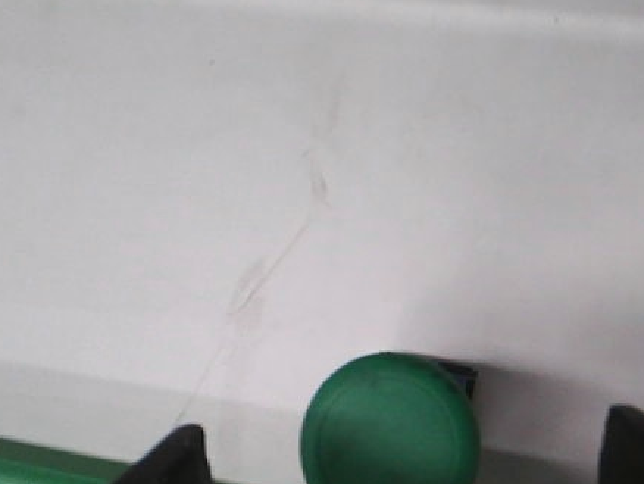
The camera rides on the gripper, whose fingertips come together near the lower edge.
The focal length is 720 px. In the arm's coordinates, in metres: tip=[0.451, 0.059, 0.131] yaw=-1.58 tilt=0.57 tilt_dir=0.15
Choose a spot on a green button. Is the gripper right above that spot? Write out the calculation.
Green button: pixel (388, 430)
Spot straight below the gripper: (434, 460)
Offset right in the image ≈ -0.010 m
Offset up in the image ≈ 0.006 m
Image right, in the arm's axes = (cos(yaw), sin(yaw)) = (cos(-1.58), sin(-1.58)) = (-0.009, -1.000)
Image up, in the arm's axes = (-sin(yaw), cos(yaw)) = (1.000, -0.009)
Move = offset right × image right + offset up × image up = -0.010 × (-0.009, -1.000) + 0.006 × (1.000, -0.009) = (0.006, 0.010) m
Goal = tip + move = (0.451, 0.059) + (0.006, 0.010) = (0.457, 0.069) m
Distance to move = √(0.006² + 0.010²) = 0.012 m
Lined up (within 0.02 m)? 0.012 < 0.02, so yes
